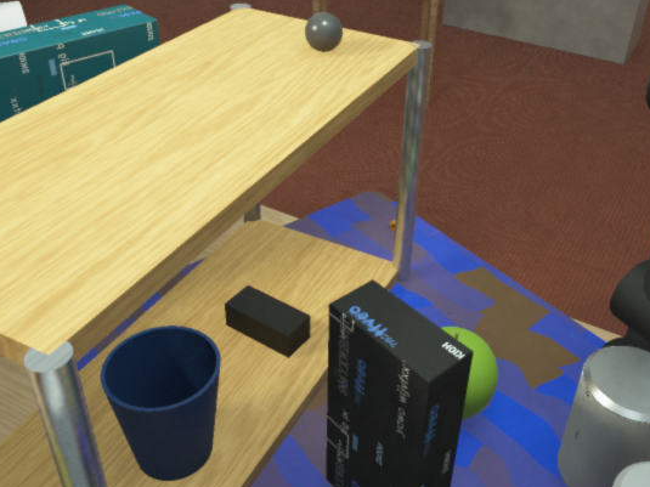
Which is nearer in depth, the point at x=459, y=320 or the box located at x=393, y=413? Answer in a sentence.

Between the point at x=459, y=320 and the box located at x=393, y=413, the one more in the foreground is the box located at x=393, y=413.

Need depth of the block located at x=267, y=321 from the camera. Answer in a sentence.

The depth of the block located at x=267, y=321 is 66.5 cm.

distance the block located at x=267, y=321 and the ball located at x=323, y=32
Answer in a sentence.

The block located at x=267, y=321 and the ball located at x=323, y=32 sit about 26.1 cm from each other.

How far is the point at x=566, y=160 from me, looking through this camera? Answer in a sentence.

The range from the camera to the point at x=566, y=160 is 219.5 cm.

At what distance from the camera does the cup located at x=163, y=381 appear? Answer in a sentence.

The camera's distance to the cup located at x=163, y=381 comes out to 58.6 cm.

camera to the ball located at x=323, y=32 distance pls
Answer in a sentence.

Seen from the camera, the ball located at x=323, y=32 lies at a depth of 58.7 cm.

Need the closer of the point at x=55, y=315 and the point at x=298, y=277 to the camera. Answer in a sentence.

Comparing how far the point at x=55, y=315 and the point at x=298, y=277 are from the camera, the nearer is the point at x=55, y=315.

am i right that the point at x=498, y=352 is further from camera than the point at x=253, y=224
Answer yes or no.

No

